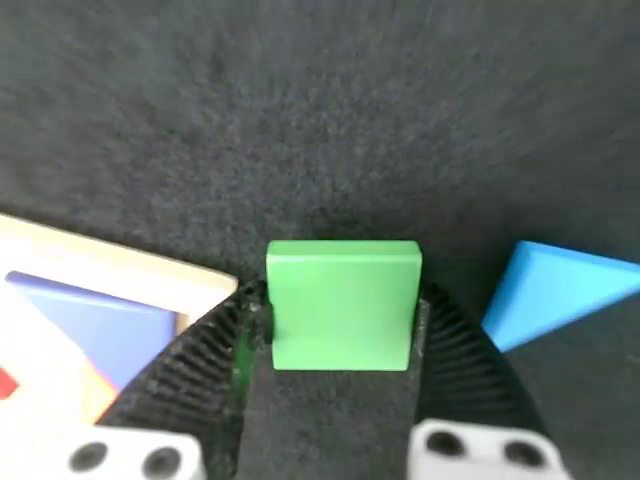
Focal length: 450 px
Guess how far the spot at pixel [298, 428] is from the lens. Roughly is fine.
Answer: Close to 16cm.
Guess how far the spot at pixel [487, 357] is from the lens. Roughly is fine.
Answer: Close to 10cm.
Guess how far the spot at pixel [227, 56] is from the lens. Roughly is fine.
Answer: Close to 11cm.
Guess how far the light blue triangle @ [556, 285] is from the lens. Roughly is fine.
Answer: Close to 12cm.
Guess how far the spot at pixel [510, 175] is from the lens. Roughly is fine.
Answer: Close to 12cm.
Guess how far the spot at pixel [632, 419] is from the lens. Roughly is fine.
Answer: Close to 15cm.
